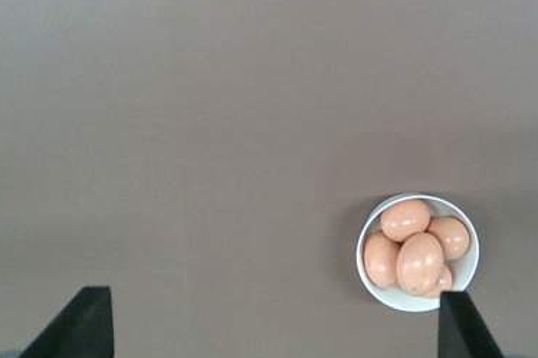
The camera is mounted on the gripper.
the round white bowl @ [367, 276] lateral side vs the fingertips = right
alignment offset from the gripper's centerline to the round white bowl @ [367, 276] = right 6.3 centimeters and down 15.5 centimeters
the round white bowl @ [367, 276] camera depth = 54.2 centimeters
